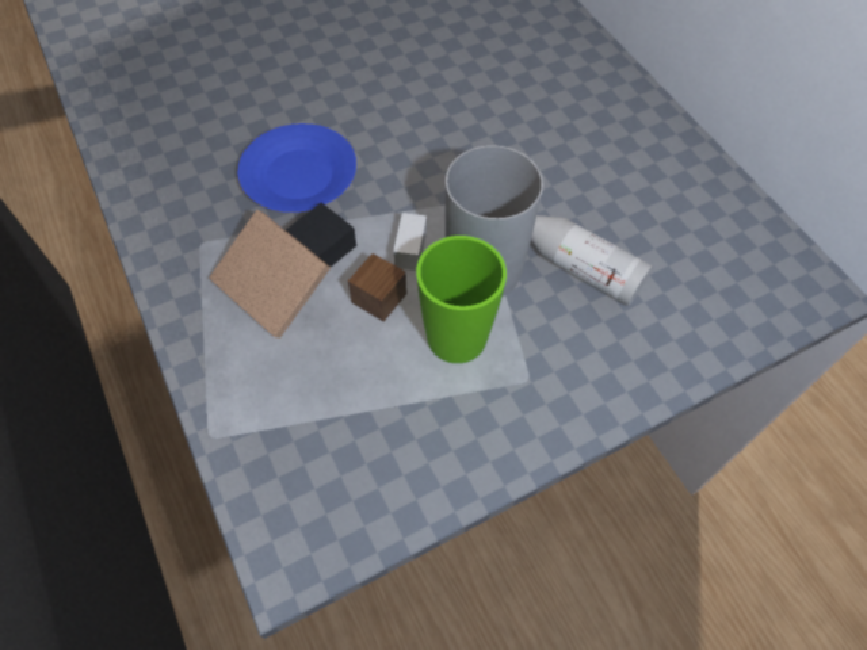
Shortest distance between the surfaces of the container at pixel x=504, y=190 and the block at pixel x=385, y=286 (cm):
5.5 cm
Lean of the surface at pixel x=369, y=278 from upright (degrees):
90°
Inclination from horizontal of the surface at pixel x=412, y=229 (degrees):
0°
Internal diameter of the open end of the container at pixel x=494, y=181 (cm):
10.2 cm
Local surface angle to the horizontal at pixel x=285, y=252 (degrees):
29°
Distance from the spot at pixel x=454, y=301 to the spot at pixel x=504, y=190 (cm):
14.7 cm
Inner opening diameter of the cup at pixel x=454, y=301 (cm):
8.6 cm
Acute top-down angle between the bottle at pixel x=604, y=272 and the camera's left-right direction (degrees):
36°
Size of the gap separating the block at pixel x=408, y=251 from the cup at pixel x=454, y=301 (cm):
6.7 cm
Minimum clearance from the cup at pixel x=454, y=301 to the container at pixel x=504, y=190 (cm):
0.7 cm
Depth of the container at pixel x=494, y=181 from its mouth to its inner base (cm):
16.1 cm
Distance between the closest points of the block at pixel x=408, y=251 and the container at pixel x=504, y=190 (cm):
3.3 cm
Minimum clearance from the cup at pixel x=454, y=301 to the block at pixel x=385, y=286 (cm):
4.4 cm
